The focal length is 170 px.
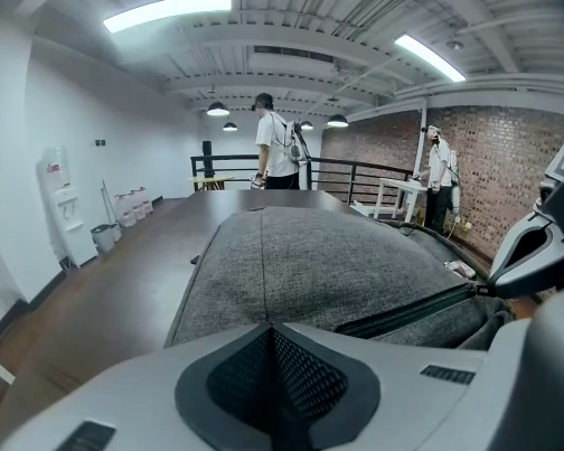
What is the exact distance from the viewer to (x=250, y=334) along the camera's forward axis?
0.09 meters

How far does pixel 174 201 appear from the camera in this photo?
3586 mm

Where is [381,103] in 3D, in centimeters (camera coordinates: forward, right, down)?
(379.5, 278.1, -339.7)

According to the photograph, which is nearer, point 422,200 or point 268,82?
point 422,200

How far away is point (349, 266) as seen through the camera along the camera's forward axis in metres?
0.13

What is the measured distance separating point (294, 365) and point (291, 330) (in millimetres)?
20

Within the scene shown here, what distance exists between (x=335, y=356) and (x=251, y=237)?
0.12m

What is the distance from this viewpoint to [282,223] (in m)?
0.18

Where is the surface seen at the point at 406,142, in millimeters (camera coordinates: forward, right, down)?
(3316, 2961, -1973)

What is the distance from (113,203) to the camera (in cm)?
185.1

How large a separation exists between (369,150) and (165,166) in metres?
5.67

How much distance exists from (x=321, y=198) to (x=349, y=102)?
5.71m

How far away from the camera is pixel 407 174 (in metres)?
3.23

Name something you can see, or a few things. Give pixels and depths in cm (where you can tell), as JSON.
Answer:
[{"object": "black railing", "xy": [355, 171]}, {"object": "person", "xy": [273, 150], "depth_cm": 156.6}]

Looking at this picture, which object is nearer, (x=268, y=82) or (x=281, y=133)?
(x=281, y=133)

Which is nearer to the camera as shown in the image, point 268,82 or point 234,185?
point 268,82

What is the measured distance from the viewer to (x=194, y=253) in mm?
350

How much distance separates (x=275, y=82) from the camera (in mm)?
3470
